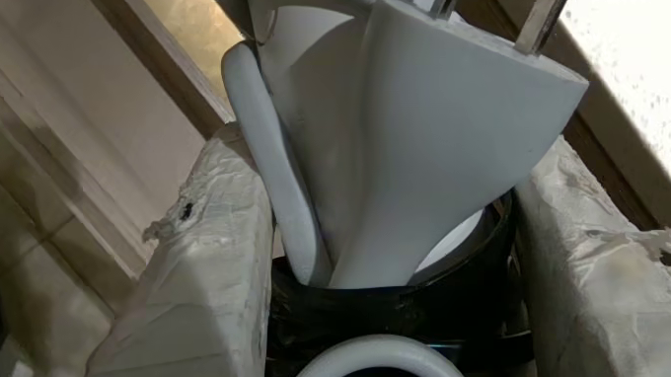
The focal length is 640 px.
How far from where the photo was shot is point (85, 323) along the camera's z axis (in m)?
1.067

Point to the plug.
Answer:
[434,99]

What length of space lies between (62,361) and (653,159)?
957 millimetres

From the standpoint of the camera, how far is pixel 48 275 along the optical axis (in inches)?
41.42

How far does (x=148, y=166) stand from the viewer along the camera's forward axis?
868 mm

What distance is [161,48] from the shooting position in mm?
777

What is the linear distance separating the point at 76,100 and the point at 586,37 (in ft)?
2.167

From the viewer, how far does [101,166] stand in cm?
84.8

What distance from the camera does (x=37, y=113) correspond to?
82.3 cm

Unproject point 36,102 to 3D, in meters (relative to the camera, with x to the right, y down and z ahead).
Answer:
(-0.391, -0.113, 0.827)

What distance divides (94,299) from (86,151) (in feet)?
1.110

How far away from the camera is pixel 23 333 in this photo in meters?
1.033

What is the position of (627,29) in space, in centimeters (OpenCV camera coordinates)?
(20.3, -11.1, 43.8)

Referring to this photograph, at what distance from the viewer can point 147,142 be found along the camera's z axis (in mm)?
868

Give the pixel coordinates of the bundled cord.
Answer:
(266,138)
